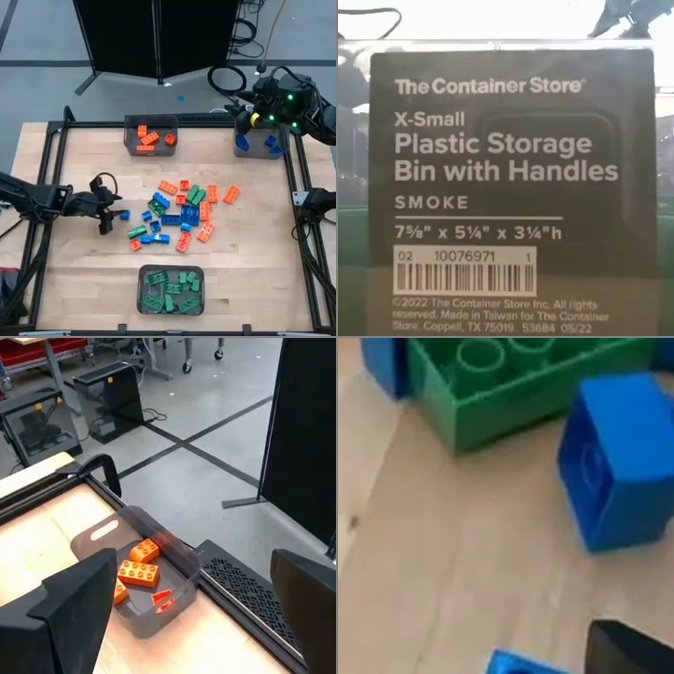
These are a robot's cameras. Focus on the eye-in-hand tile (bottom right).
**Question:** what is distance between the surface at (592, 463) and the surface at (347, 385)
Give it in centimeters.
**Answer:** 8.3

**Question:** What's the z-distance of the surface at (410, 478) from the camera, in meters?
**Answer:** 0.195

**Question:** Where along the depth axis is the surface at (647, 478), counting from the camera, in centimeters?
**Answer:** 16.6

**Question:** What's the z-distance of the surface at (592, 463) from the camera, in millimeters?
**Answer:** 181

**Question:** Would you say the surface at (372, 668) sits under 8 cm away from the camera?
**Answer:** Nope

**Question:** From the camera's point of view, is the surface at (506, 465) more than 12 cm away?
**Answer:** Yep

